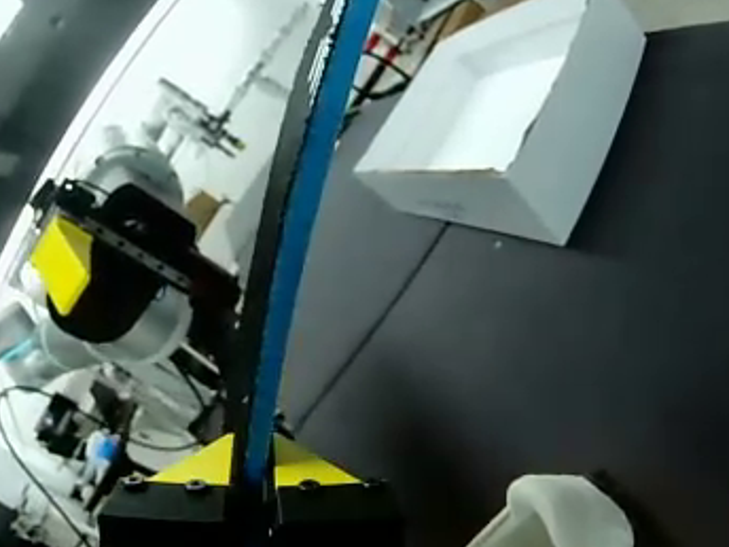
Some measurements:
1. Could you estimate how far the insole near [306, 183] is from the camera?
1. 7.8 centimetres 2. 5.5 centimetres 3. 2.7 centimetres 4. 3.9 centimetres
1. 7.8 centimetres
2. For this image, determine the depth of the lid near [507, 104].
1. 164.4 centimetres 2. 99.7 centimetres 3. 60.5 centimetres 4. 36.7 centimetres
3. 60.5 centimetres
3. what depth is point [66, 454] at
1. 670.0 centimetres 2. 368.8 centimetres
2. 368.8 centimetres
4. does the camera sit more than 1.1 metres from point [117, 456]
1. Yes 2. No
1. Yes
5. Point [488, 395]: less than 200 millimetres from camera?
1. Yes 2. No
2. No
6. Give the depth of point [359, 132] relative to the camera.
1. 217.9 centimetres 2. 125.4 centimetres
2. 125.4 centimetres
